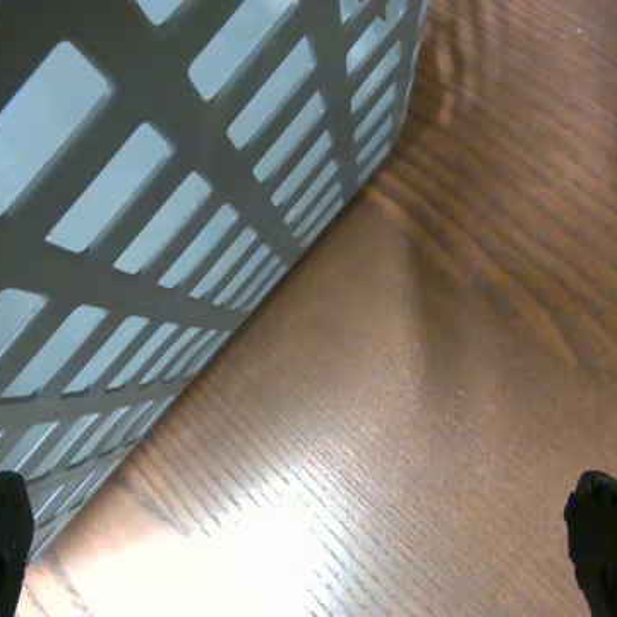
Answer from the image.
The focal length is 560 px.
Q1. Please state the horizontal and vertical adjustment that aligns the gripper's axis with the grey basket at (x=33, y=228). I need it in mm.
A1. It's 39 mm to the left and 46 mm up in the gripper's frame.

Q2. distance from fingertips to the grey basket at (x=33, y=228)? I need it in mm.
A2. 61 mm from the fingertips.

